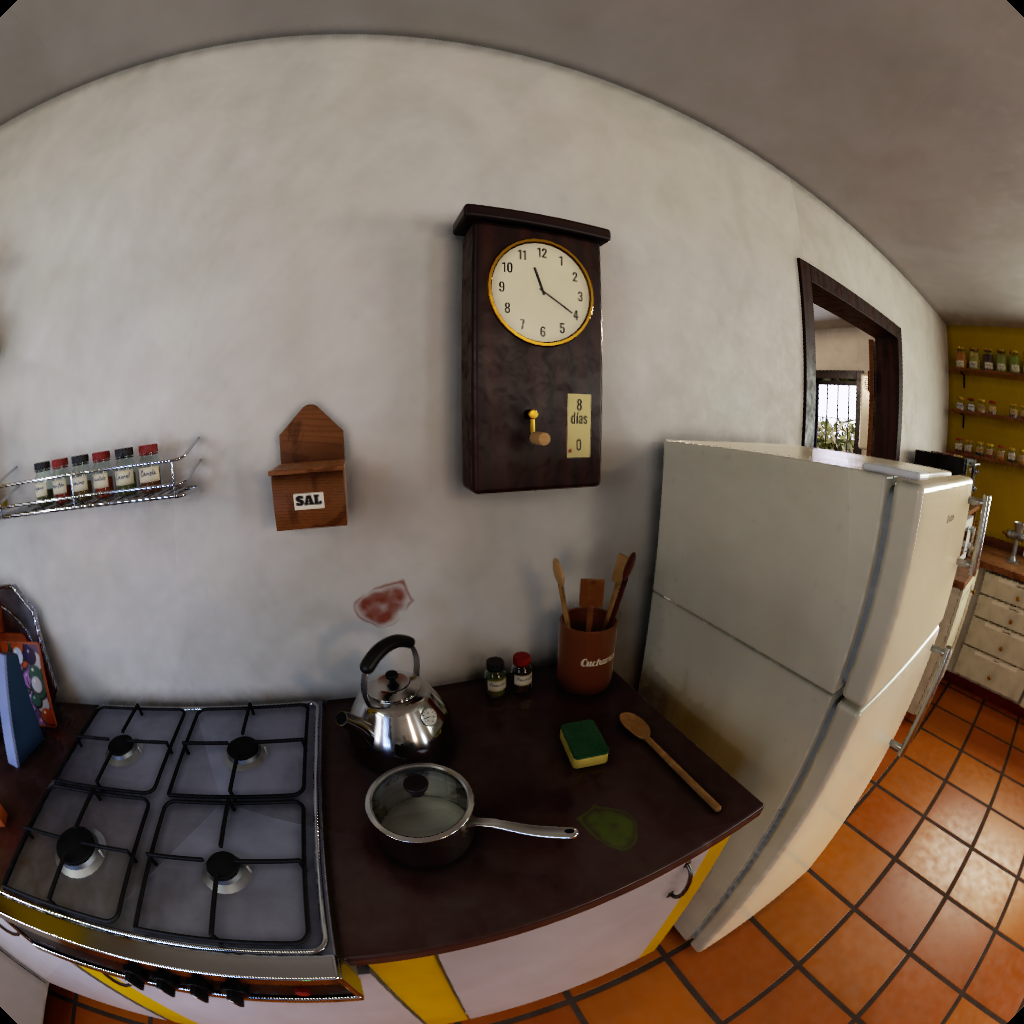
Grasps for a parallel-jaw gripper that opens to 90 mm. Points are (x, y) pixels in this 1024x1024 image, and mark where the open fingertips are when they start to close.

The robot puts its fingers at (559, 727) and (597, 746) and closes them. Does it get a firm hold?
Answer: No

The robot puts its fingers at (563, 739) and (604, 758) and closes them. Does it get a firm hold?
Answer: No

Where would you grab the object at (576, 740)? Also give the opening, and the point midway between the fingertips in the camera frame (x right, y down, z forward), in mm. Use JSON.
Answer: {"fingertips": [[564, 762], [610, 753]], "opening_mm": 87, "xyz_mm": [134, 433, 662]}

